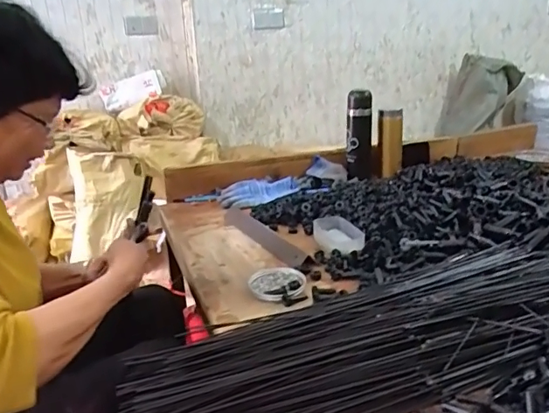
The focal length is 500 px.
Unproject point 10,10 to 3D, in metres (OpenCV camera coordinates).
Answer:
(-0.352, -0.262, 0.672)

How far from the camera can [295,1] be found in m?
2.510

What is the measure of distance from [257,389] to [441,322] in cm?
22.7

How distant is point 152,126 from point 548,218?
1.717m

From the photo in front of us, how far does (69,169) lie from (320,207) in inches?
59.93

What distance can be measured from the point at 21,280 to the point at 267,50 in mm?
2036

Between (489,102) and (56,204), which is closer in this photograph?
(56,204)

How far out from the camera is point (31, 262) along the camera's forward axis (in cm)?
80.3

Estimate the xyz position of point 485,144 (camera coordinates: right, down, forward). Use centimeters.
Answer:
(58.6, -17.1, 139.8)

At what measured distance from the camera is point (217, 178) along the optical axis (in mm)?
1227

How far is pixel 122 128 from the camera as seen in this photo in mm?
2169

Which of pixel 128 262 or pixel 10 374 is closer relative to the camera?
pixel 10 374

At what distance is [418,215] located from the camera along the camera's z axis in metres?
0.934

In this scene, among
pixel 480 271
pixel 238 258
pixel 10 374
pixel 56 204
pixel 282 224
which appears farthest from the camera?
pixel 56 204

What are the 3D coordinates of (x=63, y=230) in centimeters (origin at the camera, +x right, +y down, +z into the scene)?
(-94.6, 10.8, 225.5)

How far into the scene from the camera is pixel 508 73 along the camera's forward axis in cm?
263.0

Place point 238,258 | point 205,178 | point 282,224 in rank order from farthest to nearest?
1. point 205,178
2. point 282,224
3. point 238,258

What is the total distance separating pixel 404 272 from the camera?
0.782 m

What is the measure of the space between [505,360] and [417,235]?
33.2 centimetres

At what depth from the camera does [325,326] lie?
0.595 metres

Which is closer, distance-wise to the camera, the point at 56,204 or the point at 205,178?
the point at 205,178

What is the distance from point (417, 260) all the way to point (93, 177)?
1509 millimetres

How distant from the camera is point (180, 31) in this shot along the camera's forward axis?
2676mm
